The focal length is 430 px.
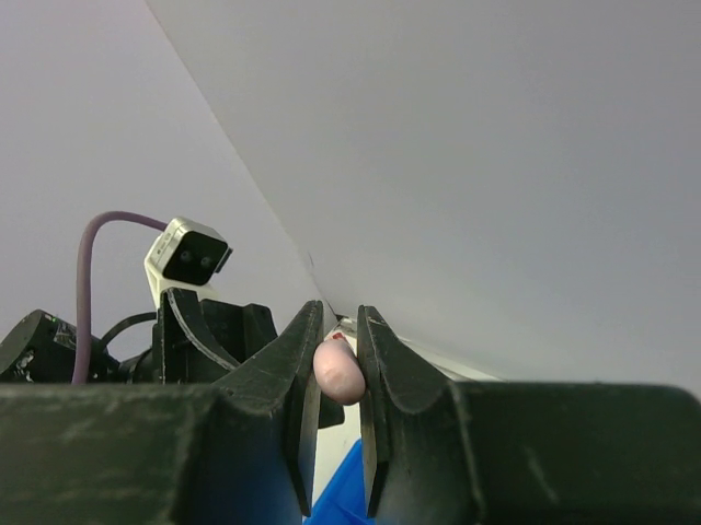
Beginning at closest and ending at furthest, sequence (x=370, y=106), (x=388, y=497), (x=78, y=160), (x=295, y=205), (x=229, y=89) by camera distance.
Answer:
(x=388, y=497) → (x=370, y=106) → (x=78, y=160) → (x=229, y=89) → (x=295, y=205)

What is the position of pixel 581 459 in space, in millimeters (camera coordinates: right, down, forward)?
(16, 14, 30)

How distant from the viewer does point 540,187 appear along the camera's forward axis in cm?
43.5

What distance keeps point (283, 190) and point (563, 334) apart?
50.7 cm

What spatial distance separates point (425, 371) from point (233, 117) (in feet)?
2.335

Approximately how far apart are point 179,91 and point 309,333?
0.692 metres

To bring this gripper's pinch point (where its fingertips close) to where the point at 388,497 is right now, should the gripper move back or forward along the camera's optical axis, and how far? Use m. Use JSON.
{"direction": "back", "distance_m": 0.081}

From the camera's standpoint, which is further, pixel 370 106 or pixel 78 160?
pixel 78 160

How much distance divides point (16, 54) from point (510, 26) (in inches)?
23.15

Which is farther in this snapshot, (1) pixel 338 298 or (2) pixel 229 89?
(1) pixel 338 298

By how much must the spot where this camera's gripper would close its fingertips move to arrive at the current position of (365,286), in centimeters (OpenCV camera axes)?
(3.5, 2.9, 67.8)

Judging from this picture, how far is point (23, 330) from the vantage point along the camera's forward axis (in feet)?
0.918

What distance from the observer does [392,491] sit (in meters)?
0.068

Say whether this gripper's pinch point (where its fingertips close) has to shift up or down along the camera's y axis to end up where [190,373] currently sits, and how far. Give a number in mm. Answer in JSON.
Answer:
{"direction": "down", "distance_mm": 50}

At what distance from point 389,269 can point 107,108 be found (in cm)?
49.2

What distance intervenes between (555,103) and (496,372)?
492 mm

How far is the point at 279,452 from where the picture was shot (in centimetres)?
5.2

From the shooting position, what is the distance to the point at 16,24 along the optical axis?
536 millimetres

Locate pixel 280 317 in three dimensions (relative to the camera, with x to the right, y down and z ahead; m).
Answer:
(-0.141, 0.119, 0.905)

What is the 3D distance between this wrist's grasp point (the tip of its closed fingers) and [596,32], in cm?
31.4

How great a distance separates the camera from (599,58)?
1.072 feet

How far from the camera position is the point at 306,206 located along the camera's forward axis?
763 millimetres

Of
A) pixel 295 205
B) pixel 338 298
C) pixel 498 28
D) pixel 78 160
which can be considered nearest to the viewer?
pixel 498 28

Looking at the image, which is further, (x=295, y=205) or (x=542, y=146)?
(x=295, y=205)

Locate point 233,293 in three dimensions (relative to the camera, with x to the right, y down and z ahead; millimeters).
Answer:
(-217, 62, 817)

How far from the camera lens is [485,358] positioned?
723 mm

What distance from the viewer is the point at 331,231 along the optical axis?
76.9cm
